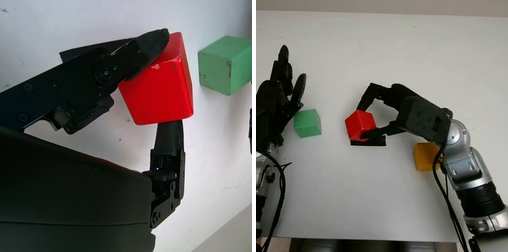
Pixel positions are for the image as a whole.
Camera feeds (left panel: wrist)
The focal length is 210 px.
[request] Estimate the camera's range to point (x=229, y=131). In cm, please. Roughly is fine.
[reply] 37 centimetres
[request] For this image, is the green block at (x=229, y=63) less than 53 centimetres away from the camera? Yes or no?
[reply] Yes
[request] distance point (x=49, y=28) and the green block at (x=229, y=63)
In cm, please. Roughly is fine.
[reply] 17 centimetres
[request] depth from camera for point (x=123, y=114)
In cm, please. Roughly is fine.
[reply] 23 centimetres
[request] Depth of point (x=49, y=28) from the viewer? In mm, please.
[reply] 154 millimetres
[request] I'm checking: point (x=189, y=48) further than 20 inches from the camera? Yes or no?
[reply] No
